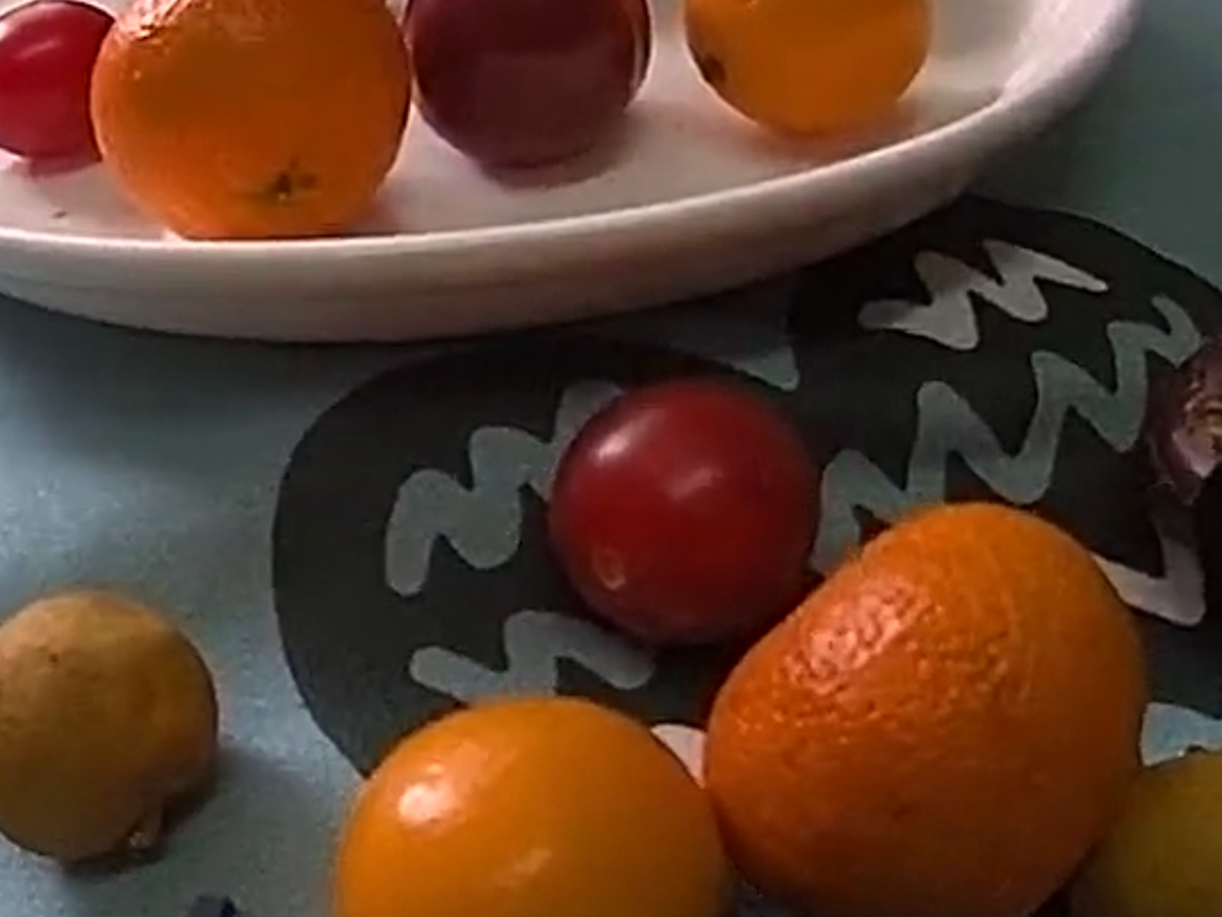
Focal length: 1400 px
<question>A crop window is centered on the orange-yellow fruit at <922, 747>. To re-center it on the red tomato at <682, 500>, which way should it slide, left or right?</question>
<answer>Left</answer>
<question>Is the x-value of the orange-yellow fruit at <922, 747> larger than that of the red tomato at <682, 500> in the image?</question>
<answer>Yes</answer>
